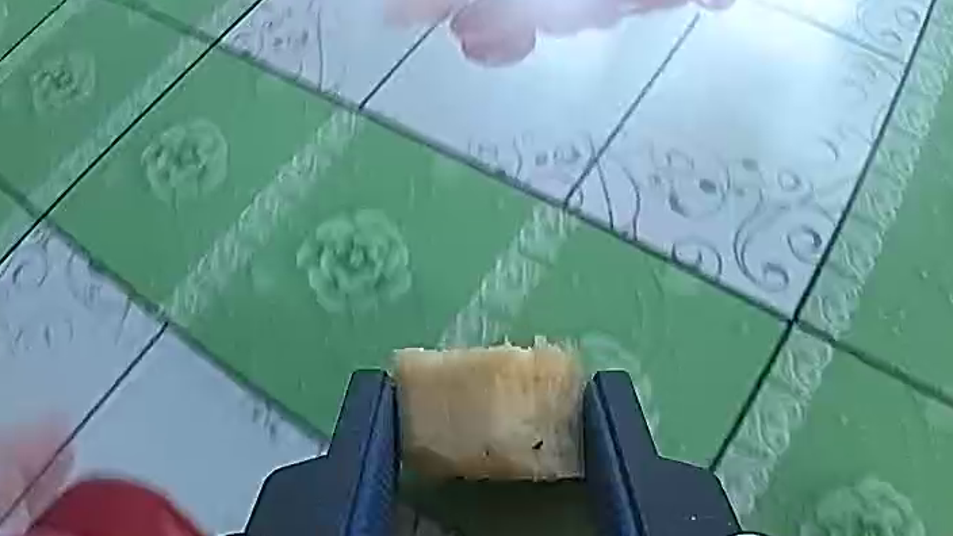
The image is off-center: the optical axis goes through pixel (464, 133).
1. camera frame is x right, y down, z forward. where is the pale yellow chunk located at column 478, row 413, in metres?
(0.001, 0.030, 0.110)
